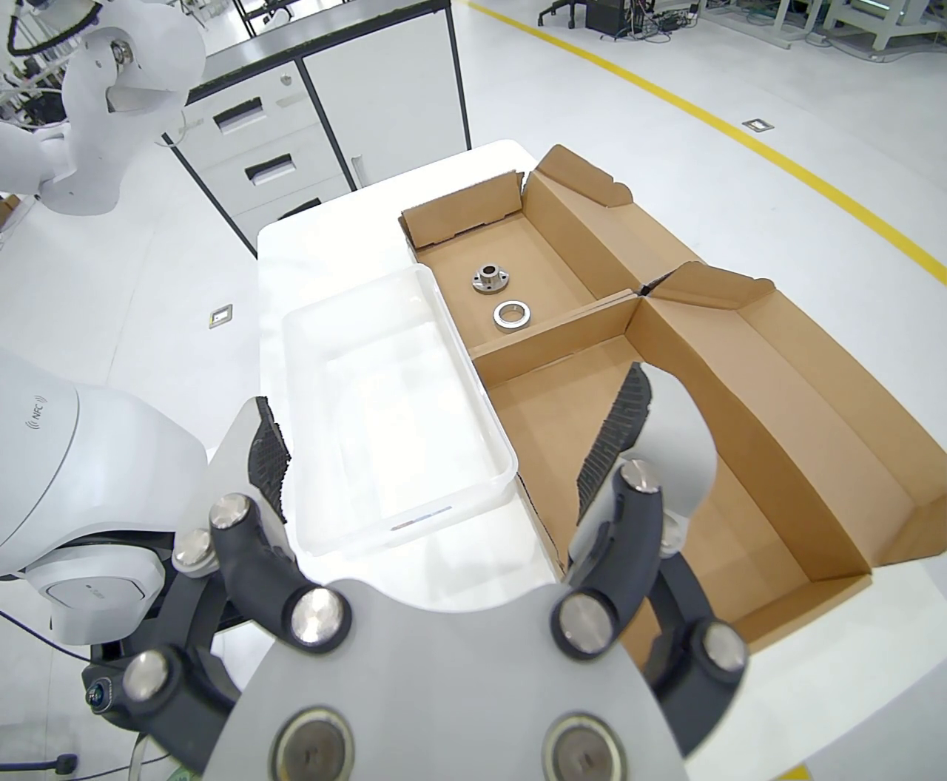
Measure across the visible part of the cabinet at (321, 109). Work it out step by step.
Actual size ≈ 74.4 cm
Opposite edges: (190, 173), (455, 46)
Size in pixels = √((455 - 190)² + (173 - 46)²) = 294 px
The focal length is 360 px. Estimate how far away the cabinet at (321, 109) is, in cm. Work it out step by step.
Distance = focal length × actual size / size in pixels = 360 × 74.4 / 294 = 91.1 cm
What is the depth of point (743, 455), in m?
0.32
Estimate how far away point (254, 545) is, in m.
0.07
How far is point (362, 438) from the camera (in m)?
0.44
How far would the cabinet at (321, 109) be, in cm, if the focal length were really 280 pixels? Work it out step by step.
Distance = focal length × actual size / size in pixels = 280 × 74.4 / 294 = 70.9 cm
